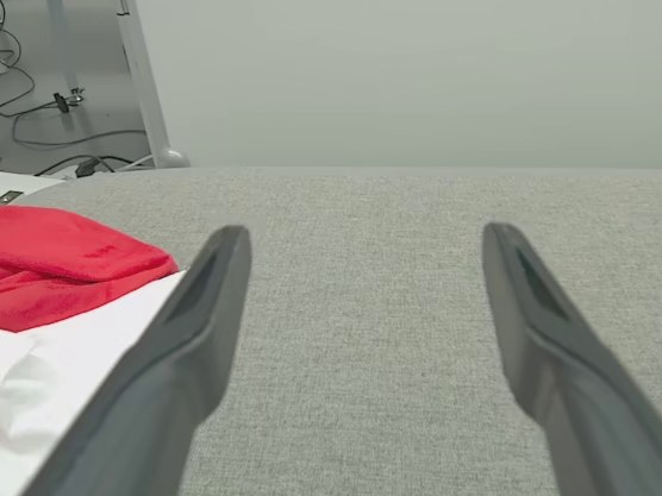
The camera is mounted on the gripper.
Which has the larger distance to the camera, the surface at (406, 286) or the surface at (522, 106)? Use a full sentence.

Between the surface at (406, 286) and the surface at (522, 106), the one lying at greater depth is the surface at (522, 106).

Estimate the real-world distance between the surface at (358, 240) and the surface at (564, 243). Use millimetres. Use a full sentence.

The 3D distance between the surface at (358, 240) and the surface at (564, 243) comes to 130 mm.

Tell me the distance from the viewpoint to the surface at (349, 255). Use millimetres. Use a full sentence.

The camera is separated from the surface at (349, 255) by 367 mm.

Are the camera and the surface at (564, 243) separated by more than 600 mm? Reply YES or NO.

NO

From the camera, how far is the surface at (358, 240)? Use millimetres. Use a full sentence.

From the viewpoint of this photo, the surface at (358, 240) is 379 mm away.

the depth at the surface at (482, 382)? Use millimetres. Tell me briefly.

The camera depth at the surface at (482, 382) is 282 mm.

